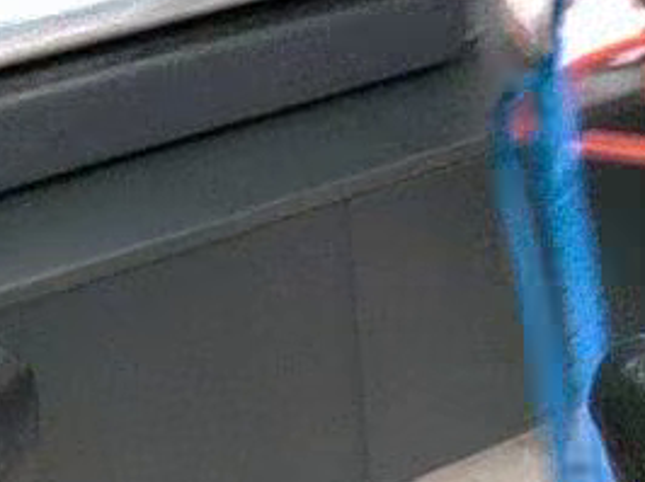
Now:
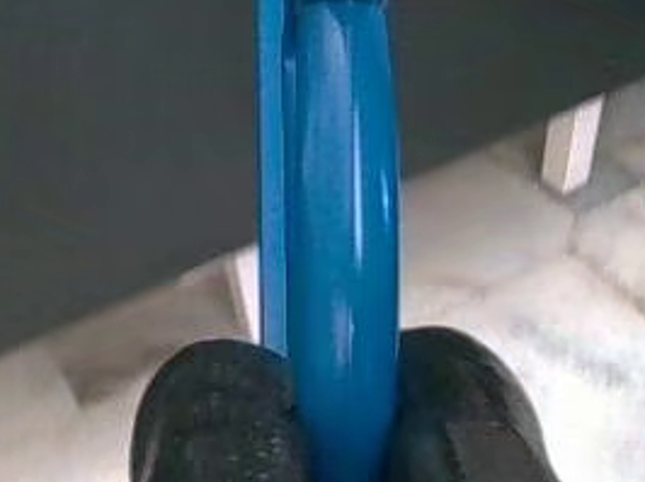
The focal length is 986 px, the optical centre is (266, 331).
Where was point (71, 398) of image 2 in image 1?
out of view
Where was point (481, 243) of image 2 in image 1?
out of view
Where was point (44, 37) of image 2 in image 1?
[196, 339]
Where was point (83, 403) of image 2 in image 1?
out of view
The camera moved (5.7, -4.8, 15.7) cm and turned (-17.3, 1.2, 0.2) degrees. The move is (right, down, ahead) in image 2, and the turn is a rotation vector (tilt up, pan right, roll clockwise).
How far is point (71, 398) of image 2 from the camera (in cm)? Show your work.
Match in image 1: out of view, so can't triangulate
Estimated depth ≈ 97.3 cm
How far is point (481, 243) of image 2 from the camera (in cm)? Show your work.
Match in image 1: out of view, so can't triangulate
Estimated depth ≈ 104.5 cm
